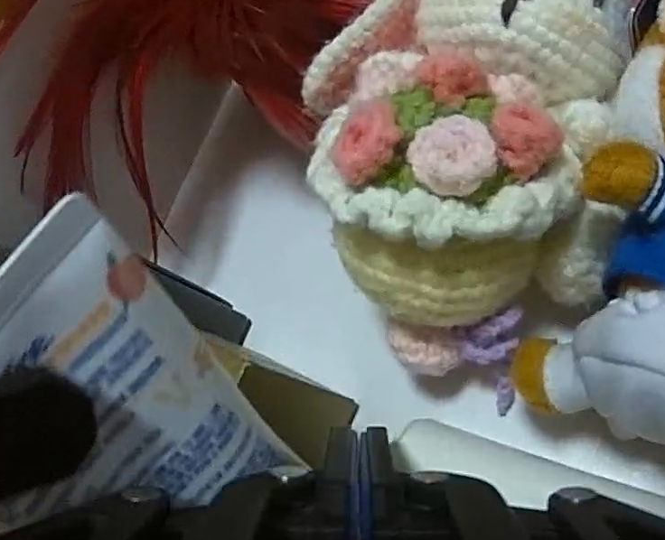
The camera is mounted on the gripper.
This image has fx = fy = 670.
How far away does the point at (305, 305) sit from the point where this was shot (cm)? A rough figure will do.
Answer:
22 centimeters from the camera.
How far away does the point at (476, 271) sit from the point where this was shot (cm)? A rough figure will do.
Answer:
It's roughly 15 centimeters from the lens.
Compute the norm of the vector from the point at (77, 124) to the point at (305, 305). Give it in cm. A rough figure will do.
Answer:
9 centimeters or so.
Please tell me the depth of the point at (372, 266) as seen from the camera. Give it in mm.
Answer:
It's roughly 157 millimeters from the lens.
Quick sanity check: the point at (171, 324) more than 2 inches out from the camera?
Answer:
yes
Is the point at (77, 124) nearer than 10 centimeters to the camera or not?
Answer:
no
